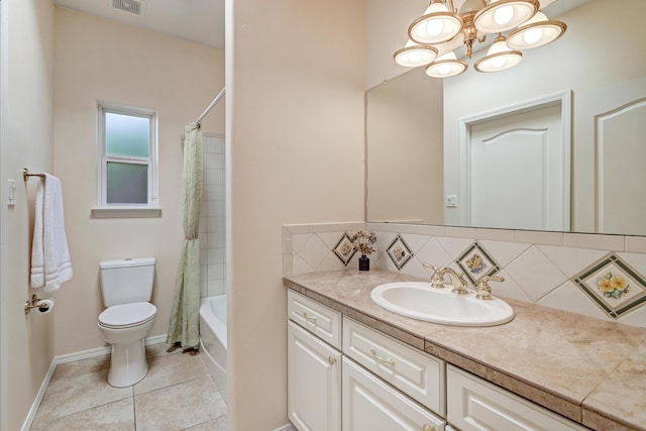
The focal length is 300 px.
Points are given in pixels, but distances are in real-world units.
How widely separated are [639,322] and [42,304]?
8.57ft

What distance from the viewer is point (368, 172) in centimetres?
188

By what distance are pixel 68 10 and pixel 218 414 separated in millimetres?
3173

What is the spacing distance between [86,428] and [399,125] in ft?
8.16

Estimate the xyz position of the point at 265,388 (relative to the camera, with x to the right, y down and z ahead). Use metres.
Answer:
(-0.30, 0.90, 1.55)

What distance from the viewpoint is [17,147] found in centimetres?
155

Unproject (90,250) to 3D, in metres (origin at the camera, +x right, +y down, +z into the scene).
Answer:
(-1.89, 0.29, 2.42)

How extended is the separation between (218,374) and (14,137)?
5.86 ft

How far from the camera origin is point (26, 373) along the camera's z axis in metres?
1.66

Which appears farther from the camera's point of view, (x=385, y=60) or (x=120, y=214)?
(x=120, y=214)

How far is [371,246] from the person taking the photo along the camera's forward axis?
1.84m

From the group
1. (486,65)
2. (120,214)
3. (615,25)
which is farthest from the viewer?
(120,214)

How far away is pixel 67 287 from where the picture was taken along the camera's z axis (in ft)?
7.75

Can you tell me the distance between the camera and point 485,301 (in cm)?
112

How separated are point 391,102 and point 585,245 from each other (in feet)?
3.88

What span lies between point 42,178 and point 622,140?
2781 mm

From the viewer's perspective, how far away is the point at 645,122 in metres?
0.91

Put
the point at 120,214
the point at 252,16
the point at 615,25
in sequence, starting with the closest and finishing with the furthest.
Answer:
the point at 615,25
the point at 252,16
the point at 120,214

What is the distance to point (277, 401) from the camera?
158 cm

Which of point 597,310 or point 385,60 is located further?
point 385,60

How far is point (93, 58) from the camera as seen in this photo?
7.97 ft

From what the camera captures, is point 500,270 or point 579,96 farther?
point 500,270

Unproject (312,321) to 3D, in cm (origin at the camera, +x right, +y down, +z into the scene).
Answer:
(-5, 49, 138)
